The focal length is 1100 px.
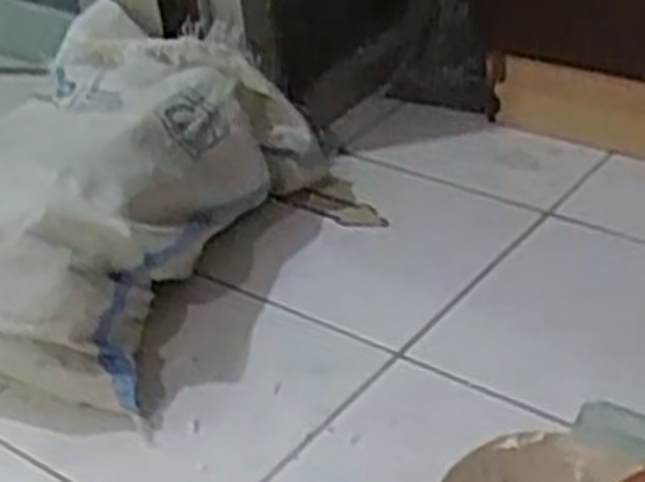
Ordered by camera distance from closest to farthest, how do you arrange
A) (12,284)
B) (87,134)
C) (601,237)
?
(12,284) → (87,134) → (601,237)

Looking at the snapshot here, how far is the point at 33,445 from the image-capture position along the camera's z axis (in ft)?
3.131

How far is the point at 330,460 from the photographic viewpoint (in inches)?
35.53

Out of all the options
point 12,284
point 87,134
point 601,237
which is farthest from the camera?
point 601,237

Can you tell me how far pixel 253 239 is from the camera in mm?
1146

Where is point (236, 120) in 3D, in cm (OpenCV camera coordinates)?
(-8.8, -12.2, 112.9)

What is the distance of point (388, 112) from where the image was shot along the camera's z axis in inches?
55.10

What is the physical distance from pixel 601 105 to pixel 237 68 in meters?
0.404

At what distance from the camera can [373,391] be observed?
0.966m

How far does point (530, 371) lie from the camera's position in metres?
1.135

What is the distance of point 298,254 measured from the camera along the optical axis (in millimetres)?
1162

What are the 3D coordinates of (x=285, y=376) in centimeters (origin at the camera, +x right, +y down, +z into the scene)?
(-3.4, 12.4, 100.7)

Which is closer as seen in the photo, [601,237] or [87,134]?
[87,134]

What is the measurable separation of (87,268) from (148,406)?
0.138 meters

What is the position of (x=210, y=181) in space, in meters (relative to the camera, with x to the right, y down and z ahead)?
(-0.111, -0.059, 1.099)

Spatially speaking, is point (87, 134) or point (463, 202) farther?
point (463, 202)

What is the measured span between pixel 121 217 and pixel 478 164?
465mm

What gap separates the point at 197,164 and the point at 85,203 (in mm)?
180

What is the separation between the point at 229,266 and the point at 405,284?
0.188 metres

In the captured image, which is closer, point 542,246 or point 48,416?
point 48,416

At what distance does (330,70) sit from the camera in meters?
1.429

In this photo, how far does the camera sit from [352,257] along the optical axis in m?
1.172

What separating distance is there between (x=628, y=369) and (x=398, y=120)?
0.444 metres
